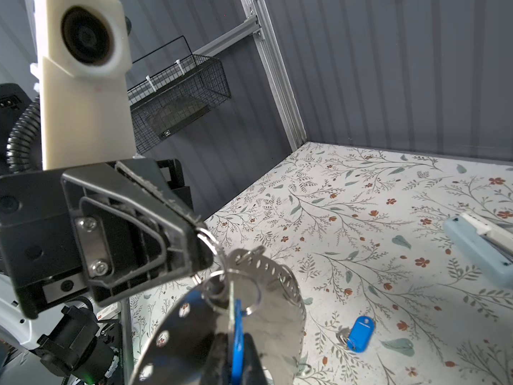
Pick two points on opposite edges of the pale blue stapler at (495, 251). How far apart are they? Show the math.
Physical span ≈ 5.9 cm
Edges: (483, 273), (507, 230)
Span in the image = √((507 − 483)² + (273 − 230)²) = 49 px
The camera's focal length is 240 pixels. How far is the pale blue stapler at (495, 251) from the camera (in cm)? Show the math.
Depth = focal length × physical span / span in the image = 240 × 5.9 / 49 = 28.9 cm
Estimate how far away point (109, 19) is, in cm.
11.2
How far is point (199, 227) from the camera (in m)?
0.08
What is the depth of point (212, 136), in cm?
75.8
